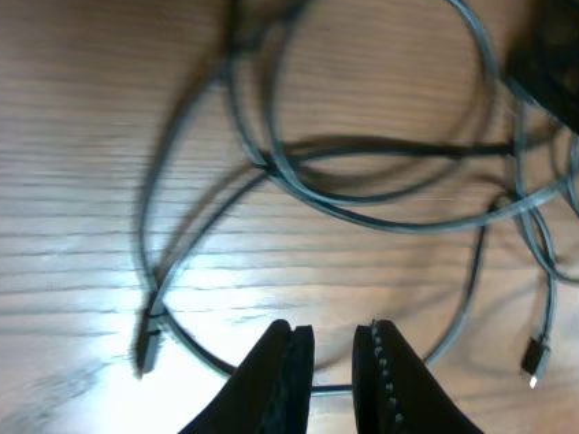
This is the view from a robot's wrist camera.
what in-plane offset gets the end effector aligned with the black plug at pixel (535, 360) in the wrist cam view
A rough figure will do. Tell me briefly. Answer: 128 millimeters to the right and 148 millimeters down, roughly.
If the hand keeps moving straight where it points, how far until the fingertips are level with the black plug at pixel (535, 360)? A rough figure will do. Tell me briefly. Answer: About 132 millimeters, forward only.
